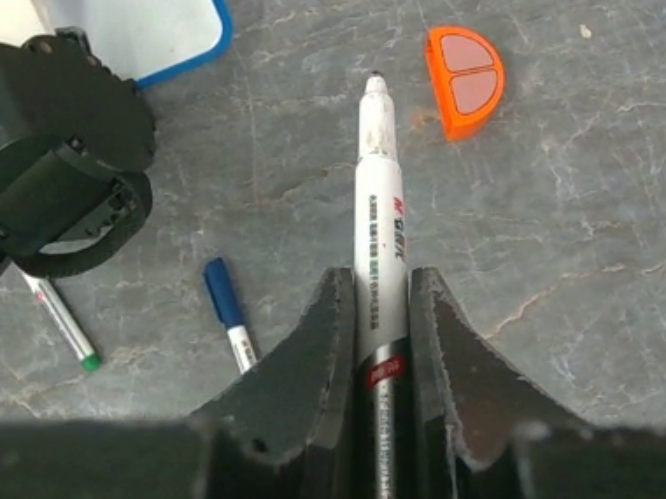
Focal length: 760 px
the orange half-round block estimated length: 6.5 centimetres.
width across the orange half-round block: 4.2 centimetres.
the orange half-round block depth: 45.4 centimetres.
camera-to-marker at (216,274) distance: 43.9 centimetres.
